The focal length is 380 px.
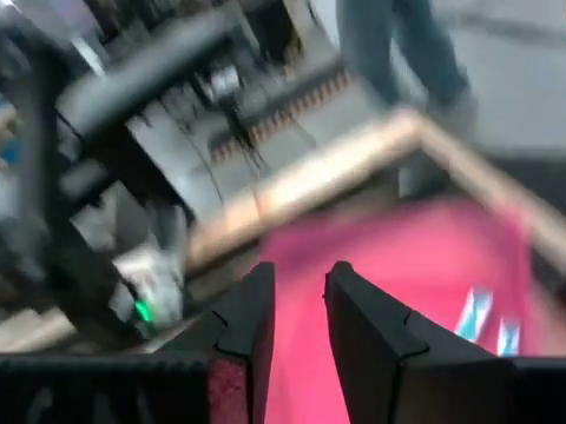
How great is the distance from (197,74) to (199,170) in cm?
196.1

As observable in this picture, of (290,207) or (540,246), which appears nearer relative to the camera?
(540,246)

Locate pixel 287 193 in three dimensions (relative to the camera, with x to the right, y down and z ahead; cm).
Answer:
(0.4, -2.3, 49.0)

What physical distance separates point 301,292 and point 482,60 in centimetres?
228.7

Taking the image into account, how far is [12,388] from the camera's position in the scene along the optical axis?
33 millimetres

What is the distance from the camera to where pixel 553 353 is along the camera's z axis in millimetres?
233

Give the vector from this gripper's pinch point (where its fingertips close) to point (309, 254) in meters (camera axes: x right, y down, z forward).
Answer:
(0.019, 0.020, 0.244)

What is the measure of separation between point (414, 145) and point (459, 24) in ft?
8.837

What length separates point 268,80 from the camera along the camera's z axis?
344.3 cm

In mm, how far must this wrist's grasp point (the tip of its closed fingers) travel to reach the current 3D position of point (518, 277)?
225

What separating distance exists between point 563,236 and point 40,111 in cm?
49.5

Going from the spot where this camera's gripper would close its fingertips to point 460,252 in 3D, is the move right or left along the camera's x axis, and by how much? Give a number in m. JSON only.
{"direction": "right", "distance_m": 0.129}

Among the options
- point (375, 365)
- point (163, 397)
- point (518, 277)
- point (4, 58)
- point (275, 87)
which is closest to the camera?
point (163, 397)

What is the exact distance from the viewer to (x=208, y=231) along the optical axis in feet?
1.681

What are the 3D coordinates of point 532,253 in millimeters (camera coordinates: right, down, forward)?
(170, 29, 268)

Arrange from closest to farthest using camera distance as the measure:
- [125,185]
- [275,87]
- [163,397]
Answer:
1. [163,397]
2. [125,185]
3. [275,87]

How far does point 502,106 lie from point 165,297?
6.178ft

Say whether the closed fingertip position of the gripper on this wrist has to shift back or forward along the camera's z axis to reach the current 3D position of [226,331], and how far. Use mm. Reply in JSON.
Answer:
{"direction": "back", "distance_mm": 44}

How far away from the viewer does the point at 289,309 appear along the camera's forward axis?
349mm

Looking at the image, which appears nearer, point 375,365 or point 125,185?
point 375,365

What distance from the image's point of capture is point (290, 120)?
8.774 ft

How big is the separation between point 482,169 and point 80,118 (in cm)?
68.7

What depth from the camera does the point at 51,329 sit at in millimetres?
487

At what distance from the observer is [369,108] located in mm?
2319

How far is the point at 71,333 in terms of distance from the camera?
45.8cm

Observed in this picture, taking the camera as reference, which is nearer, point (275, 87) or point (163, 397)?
point (163, 397)

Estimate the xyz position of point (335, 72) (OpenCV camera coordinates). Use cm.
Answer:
(39.1, -105.6, 291.6)
